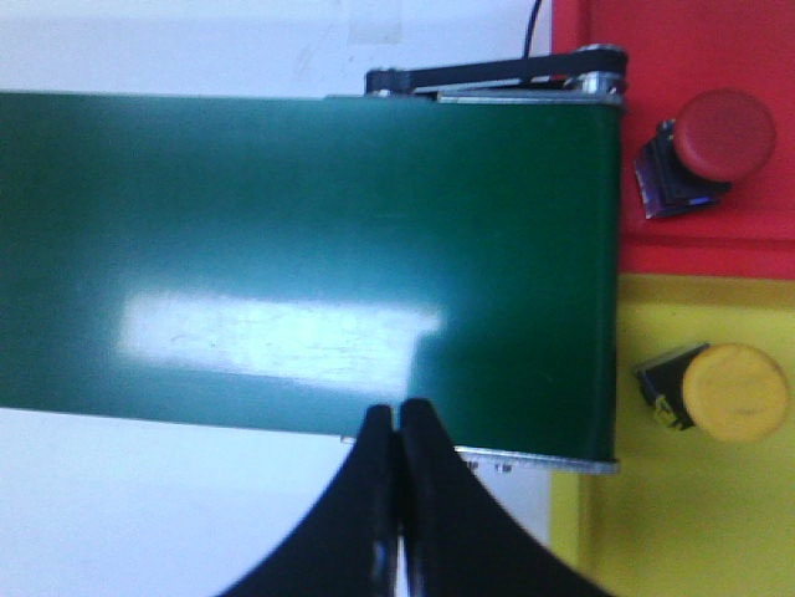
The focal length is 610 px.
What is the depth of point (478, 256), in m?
0.257
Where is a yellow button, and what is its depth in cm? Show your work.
Pixel: (735, 394)
Edge pixels: (735, 343), (735, 440)
Size in the image = 440 - 343 = 97 px
Actual size ≈ 3.6 cm
Depth = focal length * actual size / size in the image = 610 * 3.6 / 97 = 22.6 cm
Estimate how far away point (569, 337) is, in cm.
25.0
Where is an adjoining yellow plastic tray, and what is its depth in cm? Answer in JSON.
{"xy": [693, 519], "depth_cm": 30.0}
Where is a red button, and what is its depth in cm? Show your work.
Pixel: (724, 129)
Edge pixels: (724, 90), (724, 180)
Size in the image = 180 - 90 = 90 px
Actual size ≈ 3.6 cm
Depth = focal length * actual size / size in the image = 610 * 3.6 / 90 = 24.4 cm
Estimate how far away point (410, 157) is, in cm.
26.4
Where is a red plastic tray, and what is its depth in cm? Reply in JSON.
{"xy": [688, 46], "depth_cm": 32.7}
